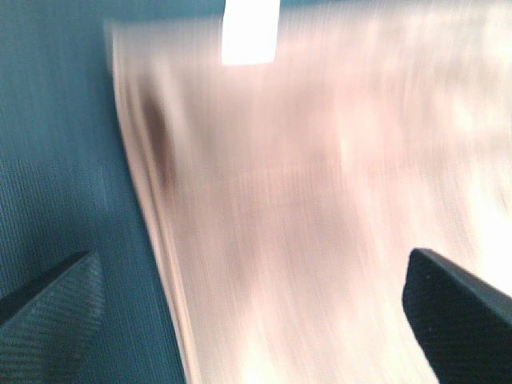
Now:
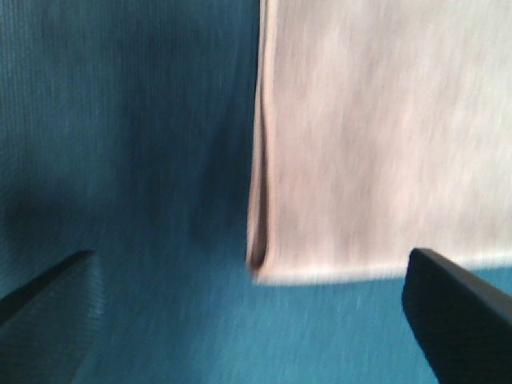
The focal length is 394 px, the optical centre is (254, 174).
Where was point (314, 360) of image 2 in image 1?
out of view
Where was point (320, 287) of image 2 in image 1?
out of view
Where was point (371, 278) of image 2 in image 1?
out of view
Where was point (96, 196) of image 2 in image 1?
out of view
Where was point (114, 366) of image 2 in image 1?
out of view
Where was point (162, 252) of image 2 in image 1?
out of view
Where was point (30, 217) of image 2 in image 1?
out of view
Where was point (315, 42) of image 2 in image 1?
[228, 344]
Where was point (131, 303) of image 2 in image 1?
out of view
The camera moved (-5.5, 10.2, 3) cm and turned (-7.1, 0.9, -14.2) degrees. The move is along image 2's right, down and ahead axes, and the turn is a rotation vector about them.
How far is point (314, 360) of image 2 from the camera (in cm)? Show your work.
Same point in image 1: out of view, so can't triangulate
Depth ~ 18.1 cm
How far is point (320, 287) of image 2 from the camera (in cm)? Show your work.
Same point in image 1: out of view, so can't triangulate
Depth ~ 17.6 cm
